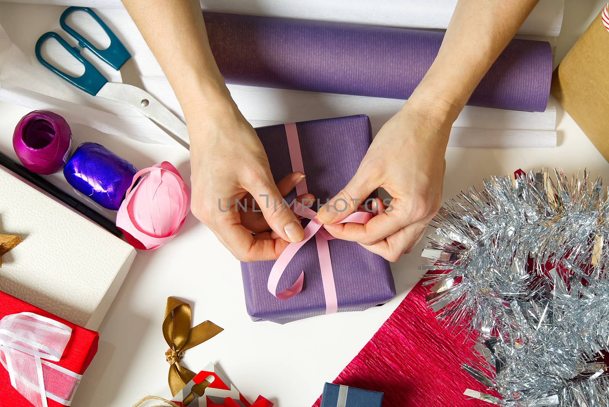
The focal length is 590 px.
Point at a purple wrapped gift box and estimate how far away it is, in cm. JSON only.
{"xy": [347, 257], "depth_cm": 58.5}
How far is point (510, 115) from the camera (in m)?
0.665
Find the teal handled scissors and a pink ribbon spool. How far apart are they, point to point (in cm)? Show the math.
Teal handled scissors: at (111, 88), depth ~ 63.9 cm
Pink ribbon spool: at (154, 207), depth ~ 59.3 cm
Gap in the image plane ~ 14.2 cm
Depth gap = 63.9 - 59.3 = 4.6 cm
Total distance = sqrt(gap in the image plane**2 + depth gap**2) = sqrt(14.2**2 + 4.6**2) = 14.9 cm
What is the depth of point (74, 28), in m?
0.667
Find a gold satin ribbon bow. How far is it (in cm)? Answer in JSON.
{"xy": [183, 343], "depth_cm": 61.1}
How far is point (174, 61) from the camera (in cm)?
54.7
